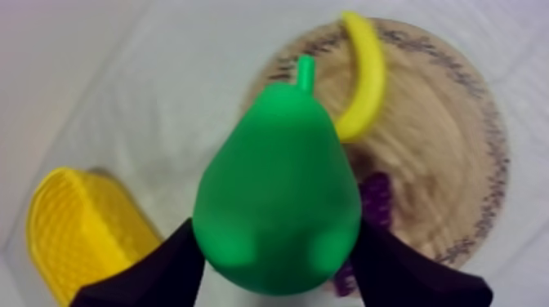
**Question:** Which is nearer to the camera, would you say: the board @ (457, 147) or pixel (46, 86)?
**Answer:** The board @ (457, 147)

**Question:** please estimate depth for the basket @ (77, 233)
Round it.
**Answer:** About 43 centimetres

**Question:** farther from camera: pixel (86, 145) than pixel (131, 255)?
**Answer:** Yes

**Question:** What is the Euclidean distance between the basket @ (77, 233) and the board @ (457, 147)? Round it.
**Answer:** About 57 centimetres

